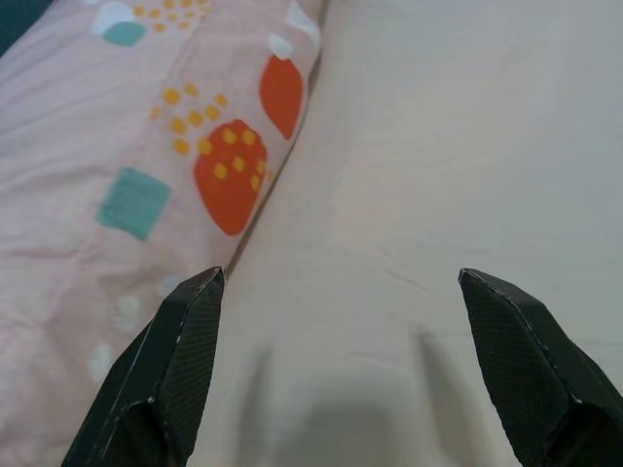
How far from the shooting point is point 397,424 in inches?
7.29

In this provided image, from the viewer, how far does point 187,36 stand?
31.3 cm

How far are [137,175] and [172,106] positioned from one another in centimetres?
6.5

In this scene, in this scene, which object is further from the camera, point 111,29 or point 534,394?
point 111,29

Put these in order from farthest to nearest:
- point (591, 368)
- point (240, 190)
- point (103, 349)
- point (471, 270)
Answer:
1. point (240, 190)
2. point (103, 349)
3. point (471, 270)
4. point (591, 368)

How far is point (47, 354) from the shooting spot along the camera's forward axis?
0.179 meters

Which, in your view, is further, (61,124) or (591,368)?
(61,124)

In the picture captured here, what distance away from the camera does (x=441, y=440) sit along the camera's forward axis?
0.576 ft

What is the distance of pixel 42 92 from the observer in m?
0.231

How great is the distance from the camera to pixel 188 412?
0.078m

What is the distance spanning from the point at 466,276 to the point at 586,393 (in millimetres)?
47

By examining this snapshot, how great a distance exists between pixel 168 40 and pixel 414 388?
295 millimetres

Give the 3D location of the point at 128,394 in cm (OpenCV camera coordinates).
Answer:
(-3.1, 2.8, 6.6)

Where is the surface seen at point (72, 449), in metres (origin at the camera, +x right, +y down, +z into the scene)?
(-0.039, 0.036, 0.064)

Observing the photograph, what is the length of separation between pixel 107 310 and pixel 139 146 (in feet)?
0.336

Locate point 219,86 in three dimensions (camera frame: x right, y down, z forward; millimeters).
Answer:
(-67, -105, 291)

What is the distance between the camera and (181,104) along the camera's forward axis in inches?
10.63

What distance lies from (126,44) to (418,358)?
11.02 inches

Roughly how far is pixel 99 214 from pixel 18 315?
0.199ft

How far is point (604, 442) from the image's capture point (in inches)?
2.59

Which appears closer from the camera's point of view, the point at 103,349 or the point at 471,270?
the point at 471,270

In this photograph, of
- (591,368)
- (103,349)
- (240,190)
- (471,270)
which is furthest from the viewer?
(240,190)

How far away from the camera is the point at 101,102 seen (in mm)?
250
